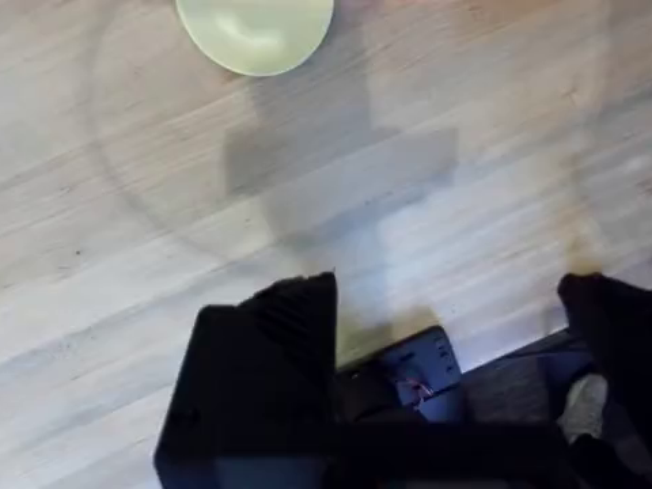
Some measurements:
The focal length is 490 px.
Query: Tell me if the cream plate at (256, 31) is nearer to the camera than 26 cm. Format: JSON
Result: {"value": false}
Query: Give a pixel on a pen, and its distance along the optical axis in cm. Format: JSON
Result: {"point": null, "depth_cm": null}
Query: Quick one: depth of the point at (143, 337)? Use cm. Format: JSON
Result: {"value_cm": 46.1}
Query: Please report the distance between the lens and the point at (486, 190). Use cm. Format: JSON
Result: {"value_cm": 45.4}
